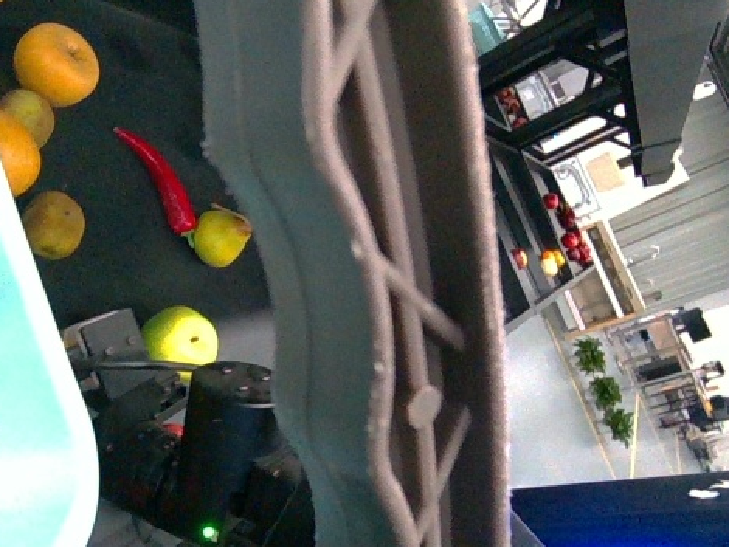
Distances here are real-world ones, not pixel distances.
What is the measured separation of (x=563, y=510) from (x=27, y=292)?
250 millimetres

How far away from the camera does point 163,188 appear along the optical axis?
72.9 centimetres

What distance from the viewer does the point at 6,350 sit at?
212 mm

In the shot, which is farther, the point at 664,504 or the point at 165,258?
the point at 165,258

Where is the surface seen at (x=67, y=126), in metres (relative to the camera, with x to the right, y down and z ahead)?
(-0.319, -0.159, 0.651)

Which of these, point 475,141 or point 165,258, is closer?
point 475,141

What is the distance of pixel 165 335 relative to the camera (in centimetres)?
59.6

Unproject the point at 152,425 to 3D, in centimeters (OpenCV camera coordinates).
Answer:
(-13.7, 9.8, 38.6)

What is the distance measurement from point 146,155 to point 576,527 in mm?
627

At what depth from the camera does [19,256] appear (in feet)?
0.660

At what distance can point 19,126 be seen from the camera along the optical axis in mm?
510

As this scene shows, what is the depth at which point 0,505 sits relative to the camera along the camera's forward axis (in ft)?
0.689

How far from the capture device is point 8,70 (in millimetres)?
609

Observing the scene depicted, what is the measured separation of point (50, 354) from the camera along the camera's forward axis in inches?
8.31

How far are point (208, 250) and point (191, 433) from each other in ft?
1.434

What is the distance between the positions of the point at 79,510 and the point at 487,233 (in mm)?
205

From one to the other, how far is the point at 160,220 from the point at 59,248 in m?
0.180

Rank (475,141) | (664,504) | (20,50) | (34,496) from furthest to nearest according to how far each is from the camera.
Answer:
1. (20,50)
2. (664,504)
3. (34,496)
4. (475,141)

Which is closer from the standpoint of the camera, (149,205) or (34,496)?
(34,496)

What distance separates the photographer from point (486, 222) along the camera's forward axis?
65 millimetres

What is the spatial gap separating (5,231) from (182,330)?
0.420 meters

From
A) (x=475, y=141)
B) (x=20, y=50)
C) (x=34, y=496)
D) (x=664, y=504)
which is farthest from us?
(x=20, y=50)

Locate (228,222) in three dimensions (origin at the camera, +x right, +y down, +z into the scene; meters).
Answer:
(-0.165, -0.062, 0.746)
